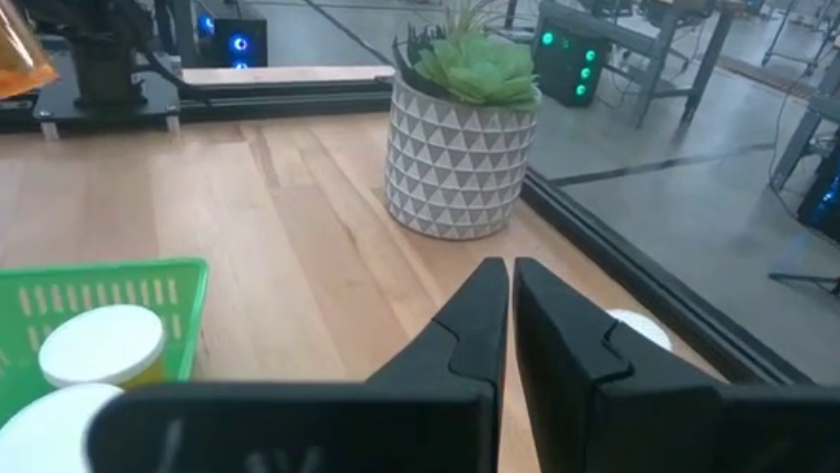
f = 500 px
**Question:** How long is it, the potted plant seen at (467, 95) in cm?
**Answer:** 20.7

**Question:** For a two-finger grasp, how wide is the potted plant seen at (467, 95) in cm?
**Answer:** 12.3

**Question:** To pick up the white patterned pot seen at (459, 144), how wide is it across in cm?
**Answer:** 12.2

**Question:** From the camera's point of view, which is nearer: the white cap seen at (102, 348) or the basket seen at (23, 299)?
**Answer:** white cap

